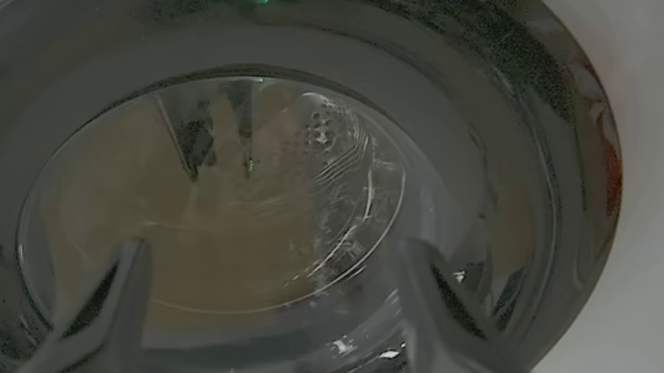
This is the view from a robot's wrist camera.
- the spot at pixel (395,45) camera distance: 32.8 cm
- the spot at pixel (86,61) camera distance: 30.1 cm
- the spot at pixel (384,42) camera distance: 32.6 cm
